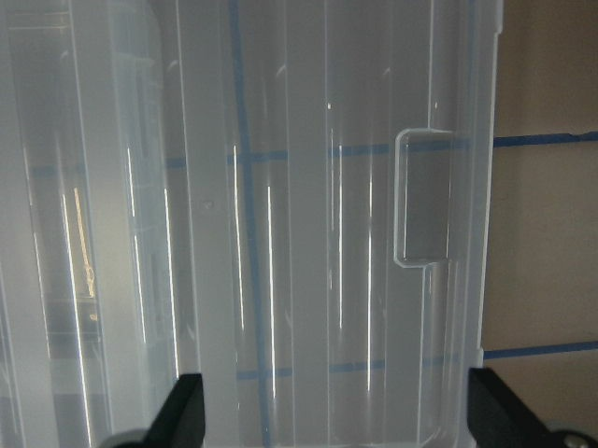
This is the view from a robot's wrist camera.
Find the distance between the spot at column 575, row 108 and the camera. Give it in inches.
17.6in.

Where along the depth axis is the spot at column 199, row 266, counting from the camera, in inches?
17.8in.

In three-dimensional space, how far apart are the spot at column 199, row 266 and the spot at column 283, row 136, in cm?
16.0cm.

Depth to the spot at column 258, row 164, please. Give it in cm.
44.0cm.

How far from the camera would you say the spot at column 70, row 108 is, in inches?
16.2in.

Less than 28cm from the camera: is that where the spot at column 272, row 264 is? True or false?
False.

